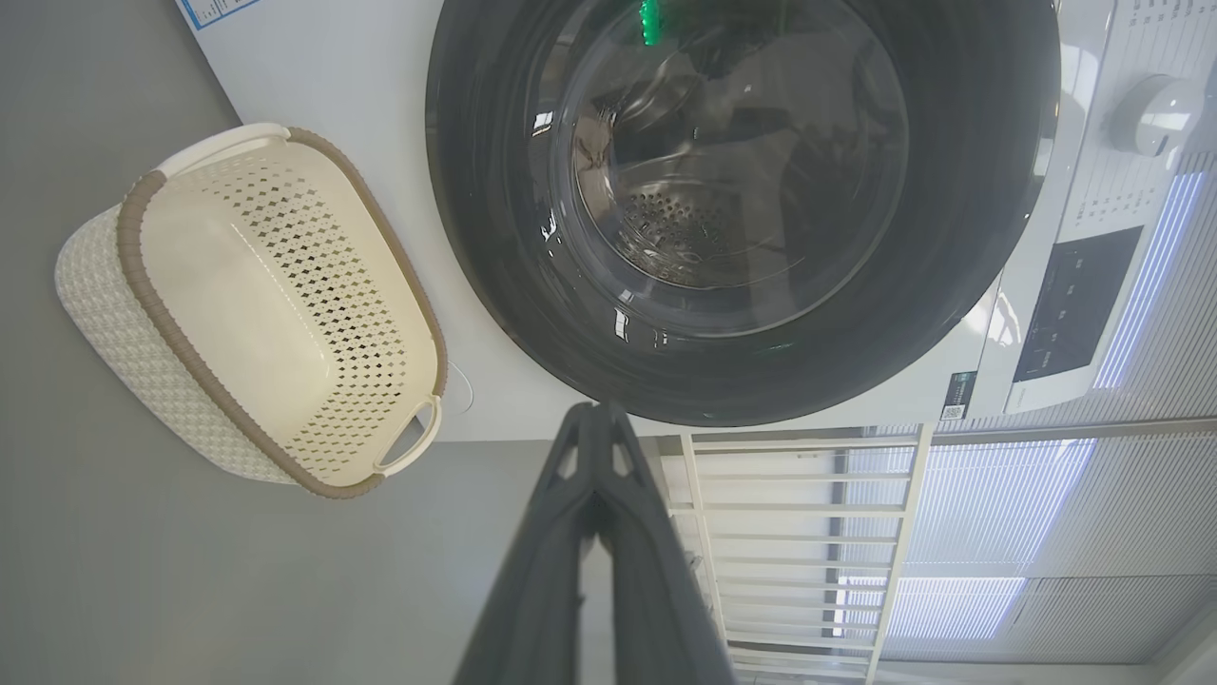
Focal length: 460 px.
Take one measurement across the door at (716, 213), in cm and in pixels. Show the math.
True size ≈ 44.7 cm
Endpoints: (440, 213), (1026, 213)
Size in the image = 1026 - 440 = 586 px
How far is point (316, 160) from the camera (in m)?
0.379
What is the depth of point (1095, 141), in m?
0.322
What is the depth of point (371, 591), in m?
0.531
